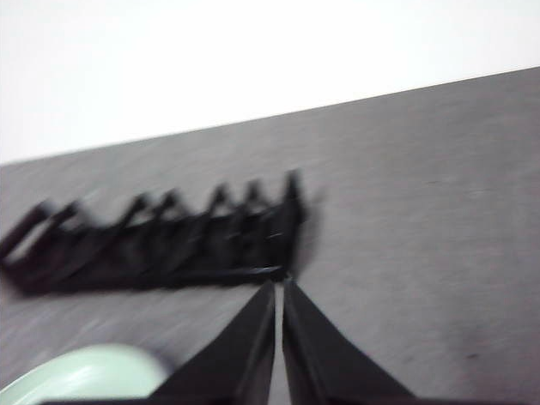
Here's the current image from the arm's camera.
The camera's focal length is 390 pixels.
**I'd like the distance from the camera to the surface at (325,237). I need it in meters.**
The depth is 0.482 meters.

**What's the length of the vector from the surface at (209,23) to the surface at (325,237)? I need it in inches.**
18.4 inches

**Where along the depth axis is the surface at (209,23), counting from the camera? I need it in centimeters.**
Close to 70.5 centimeters.

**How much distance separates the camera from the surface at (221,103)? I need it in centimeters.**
Estimated at 79.5 centimeters.

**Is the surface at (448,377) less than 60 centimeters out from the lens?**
yes

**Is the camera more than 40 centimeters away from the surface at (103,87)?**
yes

